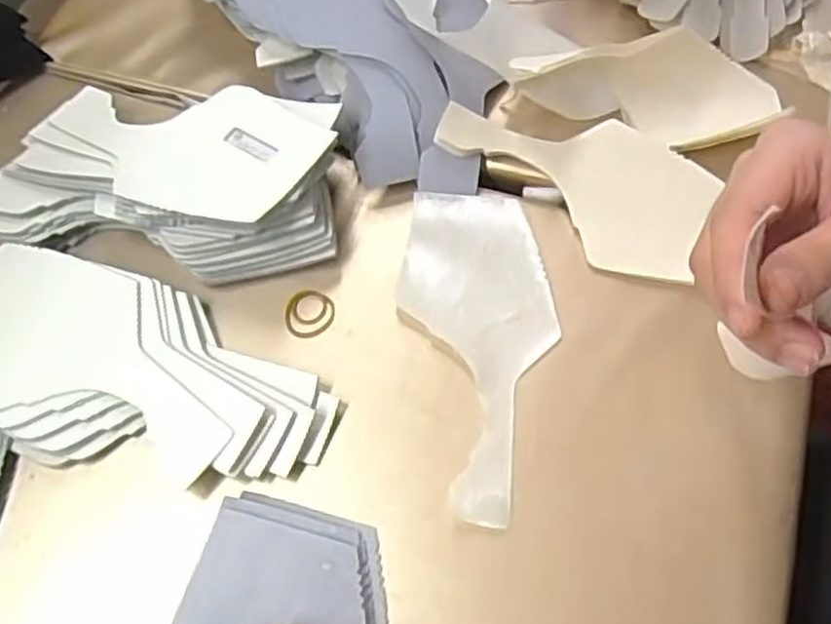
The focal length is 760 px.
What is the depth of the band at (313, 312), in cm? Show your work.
Edge pixels: (284, 314), (335, 314)
Physical size ≈ 2.8 cm
Size in the image = 335 − 284 = 51 px
Depth = focal length × physical size / size in the image = 760 × 2.8 / 51 = 41.7 cm
